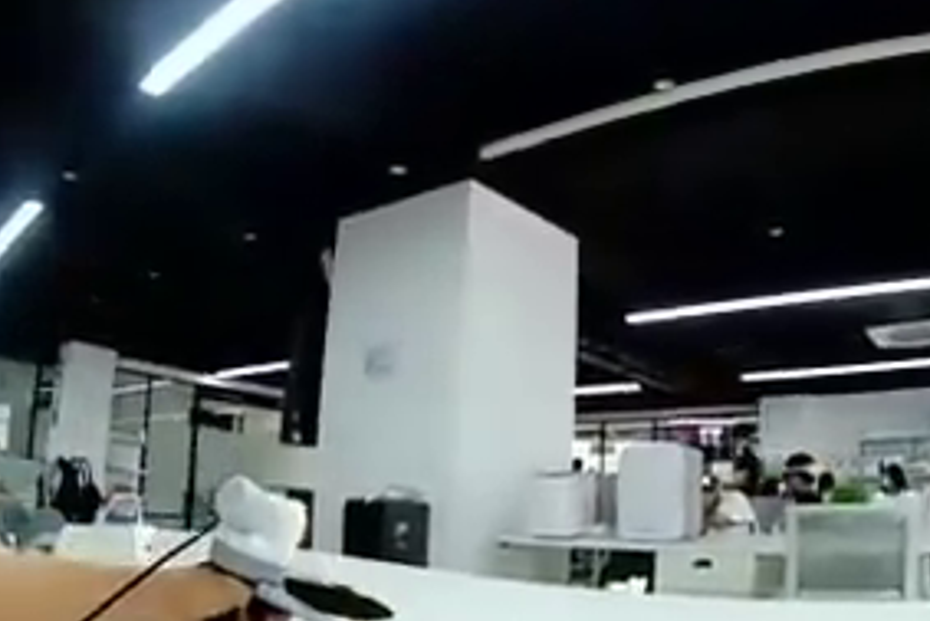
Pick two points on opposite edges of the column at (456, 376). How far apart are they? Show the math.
Physical size ≈ 145.4 cm
Edge pixels: (322, 368), (572, 384)
Apparent size = √((572 - 322)² + (384 - 368)²) = 251 px
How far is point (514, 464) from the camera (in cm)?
361.1
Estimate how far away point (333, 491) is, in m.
3.74
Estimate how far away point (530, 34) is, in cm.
269.4
